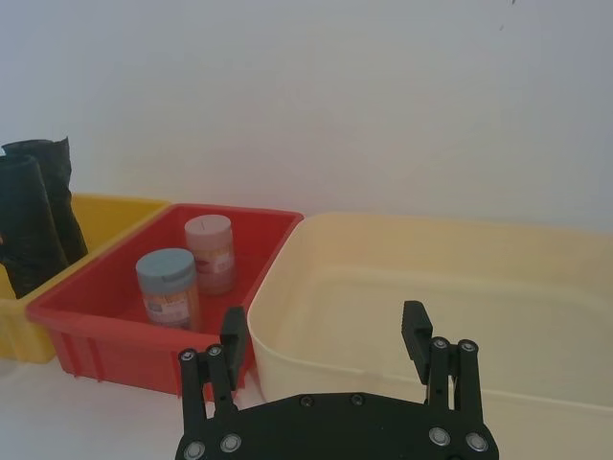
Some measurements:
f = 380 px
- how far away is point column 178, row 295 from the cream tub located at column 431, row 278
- approximately 28.1 centimetres
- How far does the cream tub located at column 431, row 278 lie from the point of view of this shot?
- approximately 43.9 centimetres
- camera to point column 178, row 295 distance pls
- approximately 32.5 centimetres
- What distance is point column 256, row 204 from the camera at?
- approximately 55.9 centimetres
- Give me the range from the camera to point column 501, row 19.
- approximately 38.7 centimetres
